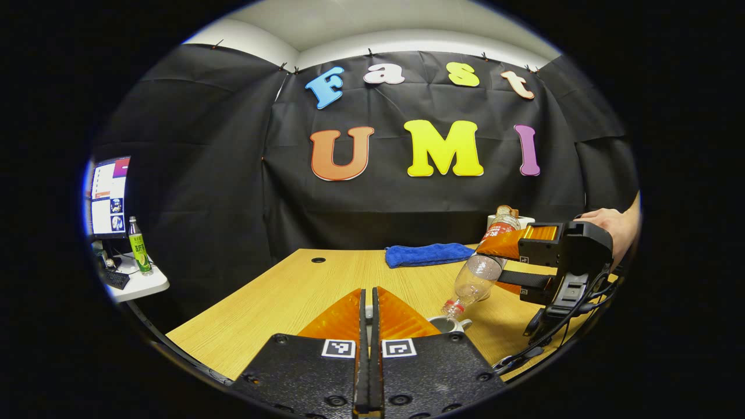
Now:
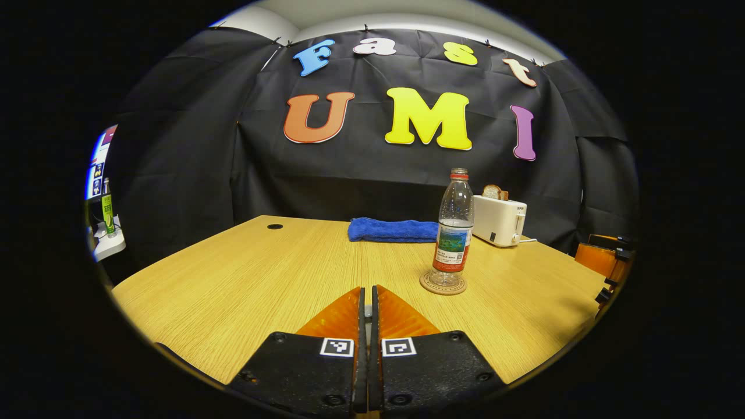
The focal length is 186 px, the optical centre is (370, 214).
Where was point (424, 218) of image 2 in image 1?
[447, 241]
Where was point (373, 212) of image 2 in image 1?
[404, 240]
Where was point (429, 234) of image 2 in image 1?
[455, 255]
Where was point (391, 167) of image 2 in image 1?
[416, 199]
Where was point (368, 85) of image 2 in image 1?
[384, 118]
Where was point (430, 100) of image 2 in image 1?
[443, 130]
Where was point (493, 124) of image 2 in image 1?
[500, 146]
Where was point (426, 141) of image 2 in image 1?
[443, 171]
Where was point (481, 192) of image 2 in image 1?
[494, 212]
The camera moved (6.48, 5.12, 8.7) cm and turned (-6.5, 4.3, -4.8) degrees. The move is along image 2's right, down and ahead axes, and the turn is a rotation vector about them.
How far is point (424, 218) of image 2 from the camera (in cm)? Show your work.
Same point in image 1: (447, 241)
Lens distortion: small
Without the rotation = (447, 241) rotated by (6.5, -4.3, 4.8) degrees = (429, 225)
Parallax in y = 225 - 218 = 7 px, too small to triangulate
Estimated depth: about 67.9 cm
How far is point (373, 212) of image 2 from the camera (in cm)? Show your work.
Same point in image 1: (404, 240)
Lens distortion: small
Without the rotation = (404, 240) rotated by (6.5, -4.3, 4.8) degrees = (388, 221)
Parallax in x = 388 - 373 = 15 px
Pixels from centre = 388 - 370 = 18 px
Depth = (focal length * move right - pixels from centre * move ahead) / parallax = (186 * 6.48 - 18 * 8.7) / 15 = (1205.28 - 156.6) / 15 = 1048.68 / 15 = 69.9 cm
